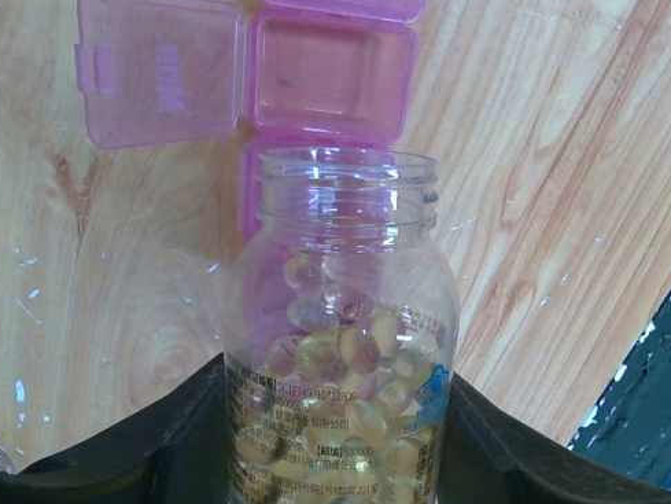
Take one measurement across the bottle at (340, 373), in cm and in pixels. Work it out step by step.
True size ≈ 4.7 cm
Opposite edges: (227, 373), (450, 373)
Size in pixels = 450 − 227 = 223 px
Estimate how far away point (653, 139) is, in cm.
16.7
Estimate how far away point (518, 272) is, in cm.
18.3
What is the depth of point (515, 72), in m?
0.152
